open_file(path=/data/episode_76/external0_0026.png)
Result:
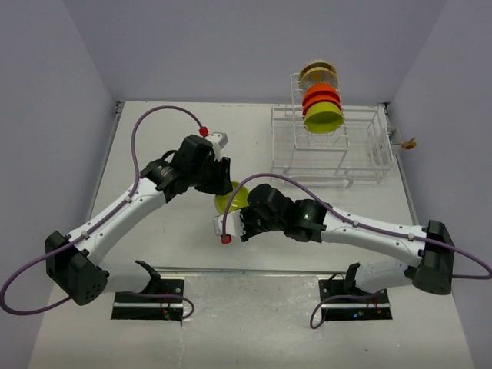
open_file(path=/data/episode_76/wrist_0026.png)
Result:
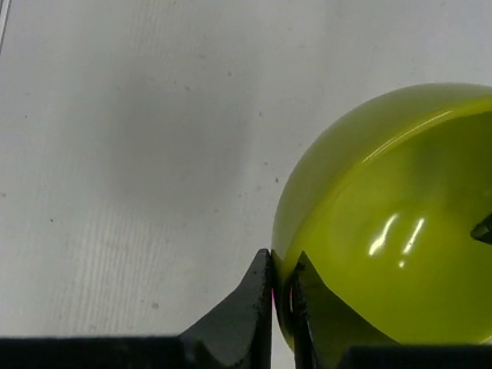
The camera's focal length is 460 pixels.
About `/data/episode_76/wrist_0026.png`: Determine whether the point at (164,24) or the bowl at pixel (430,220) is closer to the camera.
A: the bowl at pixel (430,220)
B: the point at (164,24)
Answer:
A
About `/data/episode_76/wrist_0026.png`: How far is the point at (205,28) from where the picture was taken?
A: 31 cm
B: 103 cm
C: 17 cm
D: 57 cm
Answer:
A
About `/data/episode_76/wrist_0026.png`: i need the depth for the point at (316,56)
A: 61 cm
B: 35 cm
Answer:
B
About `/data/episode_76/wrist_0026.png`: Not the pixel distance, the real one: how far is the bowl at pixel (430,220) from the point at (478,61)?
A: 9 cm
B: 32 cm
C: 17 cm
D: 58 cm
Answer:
B
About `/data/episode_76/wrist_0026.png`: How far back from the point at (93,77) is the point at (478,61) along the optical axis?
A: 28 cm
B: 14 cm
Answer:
B
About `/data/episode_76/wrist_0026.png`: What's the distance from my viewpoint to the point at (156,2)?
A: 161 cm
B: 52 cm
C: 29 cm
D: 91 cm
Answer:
C
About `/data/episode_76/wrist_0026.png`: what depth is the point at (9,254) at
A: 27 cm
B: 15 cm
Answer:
A
